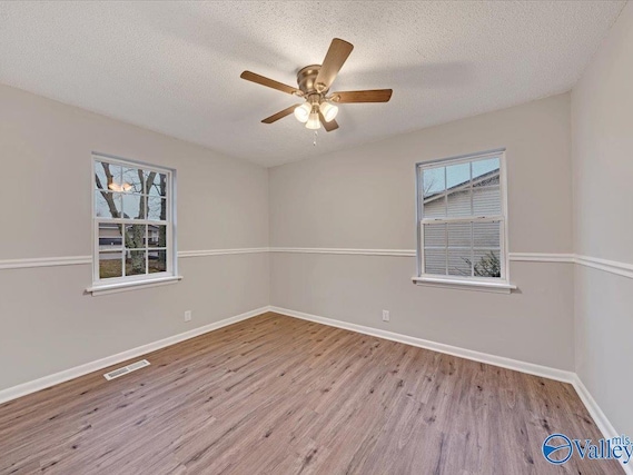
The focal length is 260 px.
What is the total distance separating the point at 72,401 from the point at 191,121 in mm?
2647

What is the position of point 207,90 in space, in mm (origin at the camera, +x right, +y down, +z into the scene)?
(-903, -1208, 2123)

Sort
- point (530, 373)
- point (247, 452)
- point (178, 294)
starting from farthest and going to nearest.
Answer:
point (178, 294), point (530, 373), point (247, 452)

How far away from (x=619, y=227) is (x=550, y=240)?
0.88 meters

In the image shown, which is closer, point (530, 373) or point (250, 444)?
point (250, 444)

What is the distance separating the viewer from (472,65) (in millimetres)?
1949

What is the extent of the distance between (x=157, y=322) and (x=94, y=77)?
2.40 metres

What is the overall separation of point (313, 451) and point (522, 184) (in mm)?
2772

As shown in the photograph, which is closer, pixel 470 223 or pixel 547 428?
pixel 547 428

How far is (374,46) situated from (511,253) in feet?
7.20

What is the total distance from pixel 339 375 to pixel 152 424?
1494mm

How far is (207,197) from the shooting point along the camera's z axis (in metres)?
3.48

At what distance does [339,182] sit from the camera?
12.1 feet

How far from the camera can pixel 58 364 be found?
2.17 metres

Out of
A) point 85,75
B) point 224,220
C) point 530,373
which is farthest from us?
point 224,220

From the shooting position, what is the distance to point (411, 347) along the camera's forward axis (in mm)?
3028

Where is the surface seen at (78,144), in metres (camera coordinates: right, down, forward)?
(-2.23, -0.87, 2.33)

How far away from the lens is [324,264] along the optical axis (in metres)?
3.84

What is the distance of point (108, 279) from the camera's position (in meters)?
2.60

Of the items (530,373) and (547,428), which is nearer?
(547,428)

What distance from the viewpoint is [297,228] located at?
163 inches

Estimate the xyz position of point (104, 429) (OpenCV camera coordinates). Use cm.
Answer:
(-141, 127, 167)

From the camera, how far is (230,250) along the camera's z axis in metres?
3.80
